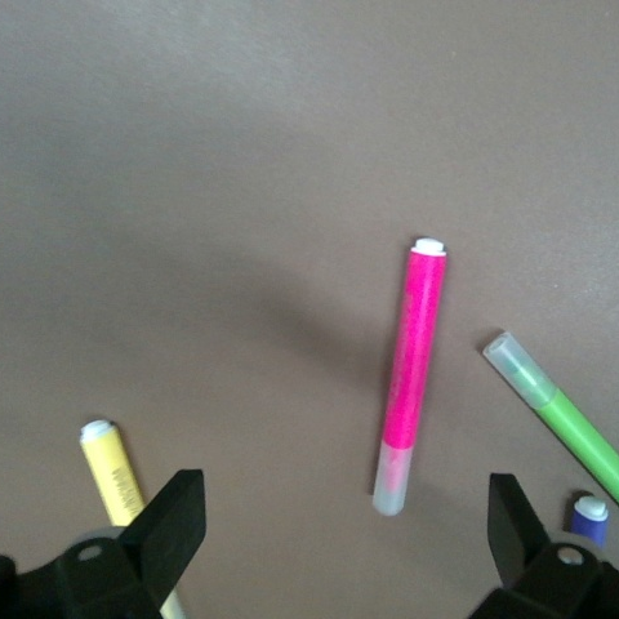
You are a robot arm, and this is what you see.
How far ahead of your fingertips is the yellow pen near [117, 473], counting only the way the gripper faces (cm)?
Roughly 8.2 centimeters.
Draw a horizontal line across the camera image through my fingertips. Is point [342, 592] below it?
Yes.
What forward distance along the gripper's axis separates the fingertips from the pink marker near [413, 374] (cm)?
Roughly 6.3 centimeters.
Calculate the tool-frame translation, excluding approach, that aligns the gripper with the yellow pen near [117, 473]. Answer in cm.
Left 12.0 centimeters / down 2.4 centimeters.
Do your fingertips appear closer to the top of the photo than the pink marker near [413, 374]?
No.
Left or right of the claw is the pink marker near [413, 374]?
Right.
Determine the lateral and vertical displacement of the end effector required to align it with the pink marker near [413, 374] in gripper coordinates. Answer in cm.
Right 2.6 centimeters / up 3.0 centimeters.
